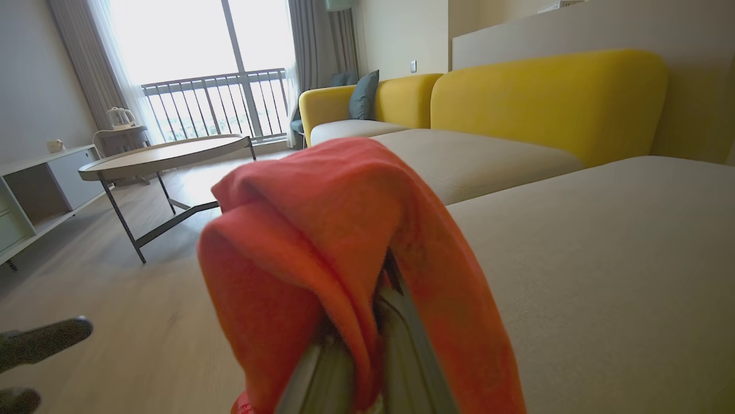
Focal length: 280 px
1. In this image, which is closer: the surface at (60, 29) or the surface at (673, 299)?
The surface at (673, 299).
2. In this image, which is closer: the surface at (173, 154) or the surface at (587, 29)?
The surface at (587, 29).
3. In this image, which is closer: the surface at (634, 351) or the surface at (201, 57)?
The surface at (634, 351).
4. Estimate depth: the surface at (122, 97). Report lengths in feet.
About 8.7 ft.
5. What is the Euclidean distance between the surface at (587, 29) and the surface at (173, 154)? Report lengths in feet.
About 5.9 ft.
